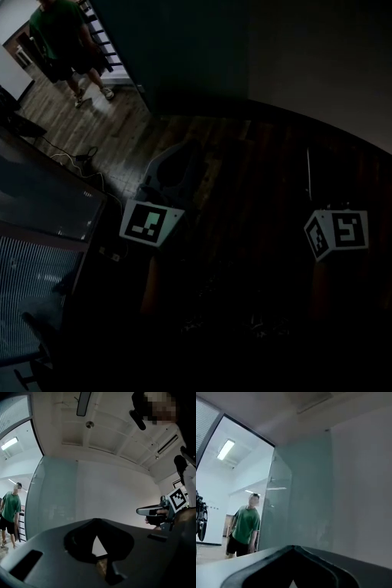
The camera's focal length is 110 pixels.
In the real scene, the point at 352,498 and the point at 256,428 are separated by 1.54 metres, point to point.
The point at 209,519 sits 3.80 metres from the camera.
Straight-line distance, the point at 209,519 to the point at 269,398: 4.49 metres.
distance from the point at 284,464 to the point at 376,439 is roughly 1.16 metres
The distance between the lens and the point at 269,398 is 1.78 metres.
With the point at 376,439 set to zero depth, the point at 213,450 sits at 2.73 metres.
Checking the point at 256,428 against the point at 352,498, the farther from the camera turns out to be the point at 256,428.
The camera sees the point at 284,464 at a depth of 1.56 metres.
